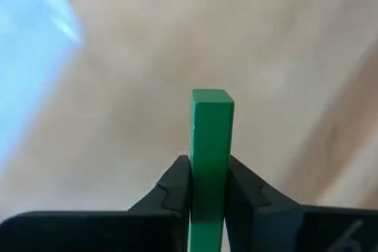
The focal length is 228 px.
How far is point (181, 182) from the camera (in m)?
0.076
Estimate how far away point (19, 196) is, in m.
0.193
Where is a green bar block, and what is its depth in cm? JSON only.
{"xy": [212, 140], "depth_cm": 8.1}
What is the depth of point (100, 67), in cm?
19.1
